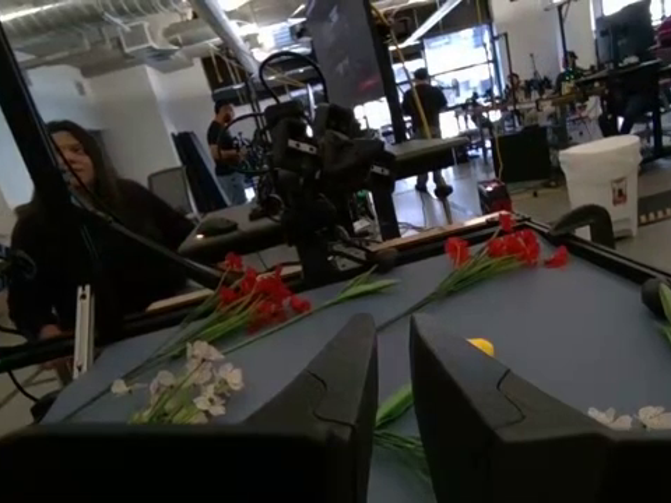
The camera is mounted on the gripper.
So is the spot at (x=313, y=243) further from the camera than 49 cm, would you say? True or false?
True.
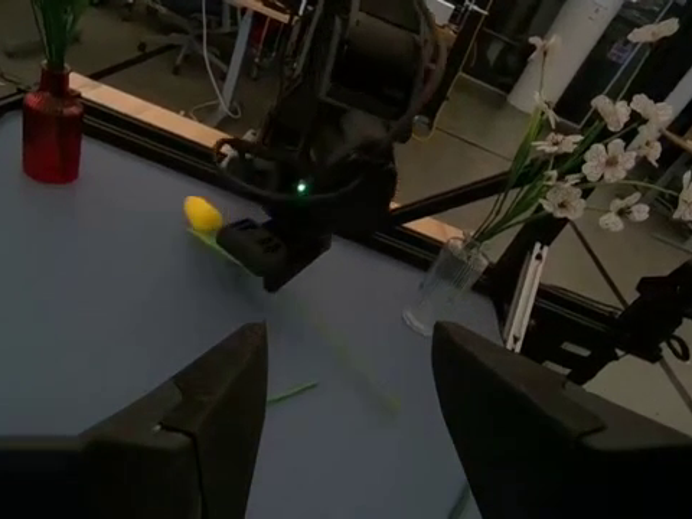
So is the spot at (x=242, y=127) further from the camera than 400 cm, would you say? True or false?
False.
